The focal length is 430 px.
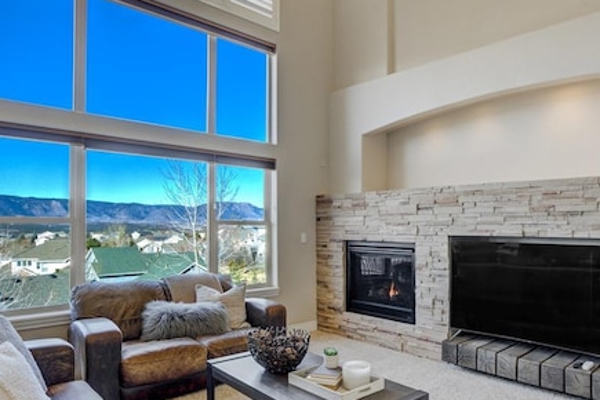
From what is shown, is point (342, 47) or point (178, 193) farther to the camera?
point (342, 47)

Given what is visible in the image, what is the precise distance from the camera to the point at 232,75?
5157mm

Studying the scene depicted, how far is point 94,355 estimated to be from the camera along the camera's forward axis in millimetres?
3024

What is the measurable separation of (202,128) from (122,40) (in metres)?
1.08

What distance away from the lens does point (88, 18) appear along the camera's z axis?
166 inches

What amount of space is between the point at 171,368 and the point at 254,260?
202 centimetres

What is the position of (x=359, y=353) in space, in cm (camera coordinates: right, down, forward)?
(64, 163, 442)

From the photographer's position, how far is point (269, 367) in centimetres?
249

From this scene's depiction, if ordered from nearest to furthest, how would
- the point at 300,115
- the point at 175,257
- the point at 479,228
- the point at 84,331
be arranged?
1. the point at 84,331
2. the point at 479,228
3. the point at 175,257
4. the point at 300,115

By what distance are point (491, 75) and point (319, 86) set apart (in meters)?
2.31

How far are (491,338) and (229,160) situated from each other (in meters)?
3.33

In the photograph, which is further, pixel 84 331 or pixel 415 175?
pixel 415 175

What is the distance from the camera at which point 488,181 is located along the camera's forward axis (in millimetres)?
4411

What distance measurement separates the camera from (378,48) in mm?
5370

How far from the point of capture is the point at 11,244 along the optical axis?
3748mm

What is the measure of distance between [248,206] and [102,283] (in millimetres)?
1838

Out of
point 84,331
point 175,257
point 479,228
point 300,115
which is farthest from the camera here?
point 300,115

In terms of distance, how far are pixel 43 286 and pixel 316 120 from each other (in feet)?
11.5

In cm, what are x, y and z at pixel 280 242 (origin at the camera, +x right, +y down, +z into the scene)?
(-22, 52, 525)

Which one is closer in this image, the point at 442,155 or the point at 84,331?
the point at 84,331

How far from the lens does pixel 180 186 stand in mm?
4664

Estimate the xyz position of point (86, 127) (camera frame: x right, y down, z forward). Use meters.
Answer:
(-1.87, -0.63, 4.07)

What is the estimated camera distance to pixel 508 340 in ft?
12.4
